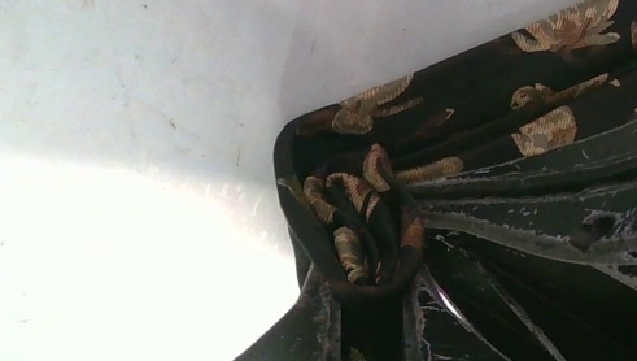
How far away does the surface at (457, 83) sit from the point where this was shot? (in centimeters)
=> Approximately 16 cm
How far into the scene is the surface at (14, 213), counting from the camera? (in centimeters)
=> Approximately 16 cm
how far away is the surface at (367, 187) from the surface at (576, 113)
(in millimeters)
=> Approximately 75 mm
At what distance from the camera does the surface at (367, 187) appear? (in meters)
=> Approximately 0.15 m
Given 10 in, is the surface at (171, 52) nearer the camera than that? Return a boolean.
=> True
